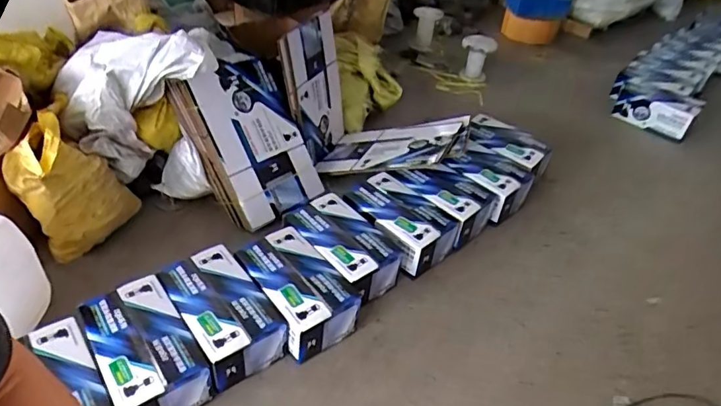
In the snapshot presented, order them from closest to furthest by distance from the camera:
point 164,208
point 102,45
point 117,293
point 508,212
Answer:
point 117,293, point 102,45, point 164,208, point 508,212

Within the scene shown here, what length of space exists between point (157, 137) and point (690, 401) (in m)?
1.969

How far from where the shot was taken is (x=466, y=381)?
1617mm

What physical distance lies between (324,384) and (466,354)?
0.482m

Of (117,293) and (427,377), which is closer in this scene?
(117,293)

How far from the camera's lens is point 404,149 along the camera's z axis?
2.238 metres

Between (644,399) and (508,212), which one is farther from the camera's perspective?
(508,212)

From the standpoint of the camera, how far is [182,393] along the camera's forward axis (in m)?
1.305

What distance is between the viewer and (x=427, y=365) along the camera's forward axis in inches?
64.07

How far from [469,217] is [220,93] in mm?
1017

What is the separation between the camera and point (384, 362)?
160.7 cm

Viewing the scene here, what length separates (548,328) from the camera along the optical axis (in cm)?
175.4

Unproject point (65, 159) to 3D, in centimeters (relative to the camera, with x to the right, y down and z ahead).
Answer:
(-91.7, -13.7, 159.0)

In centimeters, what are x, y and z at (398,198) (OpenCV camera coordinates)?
(14.5, -1.6, 195.5)

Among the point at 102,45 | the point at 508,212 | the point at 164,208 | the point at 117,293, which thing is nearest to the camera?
the point at 117,293

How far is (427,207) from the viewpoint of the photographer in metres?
1.935

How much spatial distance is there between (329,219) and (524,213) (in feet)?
2.954

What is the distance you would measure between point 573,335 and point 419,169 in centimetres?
80.5

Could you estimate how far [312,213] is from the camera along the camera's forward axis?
1.822 meters

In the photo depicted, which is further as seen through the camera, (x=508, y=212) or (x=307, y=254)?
(x=508, y=212)

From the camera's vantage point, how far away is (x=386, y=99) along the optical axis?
2510 millimetres

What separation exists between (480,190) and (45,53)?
1.642 meters

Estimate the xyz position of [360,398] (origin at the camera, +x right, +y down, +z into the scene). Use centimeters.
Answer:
(0.0, 57.7, 151.0)
